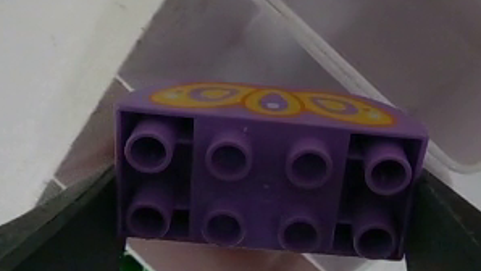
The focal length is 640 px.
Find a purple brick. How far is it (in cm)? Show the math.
Position in the image: (244, 165)
Opposite edges: (119, 155), (415, 180)
Span in the image = √((415 − 119)² + (180 − 155)²) = 297 px
True span ≈ 5.9 cm
Distance = focal length × true span ÷ span in the image = 640 × 5.9 ÷ 297 = 12.7 cm
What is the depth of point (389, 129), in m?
0.127
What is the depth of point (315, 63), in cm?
29.6
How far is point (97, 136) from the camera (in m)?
0.229
